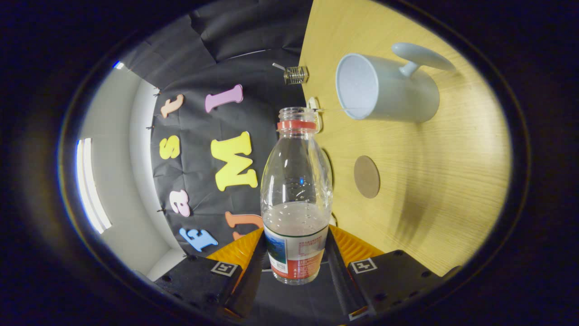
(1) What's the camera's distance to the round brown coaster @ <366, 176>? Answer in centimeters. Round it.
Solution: I'd say 29 centimeters.
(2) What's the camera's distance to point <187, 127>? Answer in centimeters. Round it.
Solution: I'd say 82 centimeters.
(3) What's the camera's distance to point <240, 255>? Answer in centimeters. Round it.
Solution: I'd say 8 centimeters.
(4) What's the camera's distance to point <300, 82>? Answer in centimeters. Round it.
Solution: I'd say 55 centimeters.
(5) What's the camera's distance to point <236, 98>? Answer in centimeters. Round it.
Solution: I'd say 80 centimeters.
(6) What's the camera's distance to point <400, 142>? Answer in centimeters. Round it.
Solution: I'd say 18 centimeters.
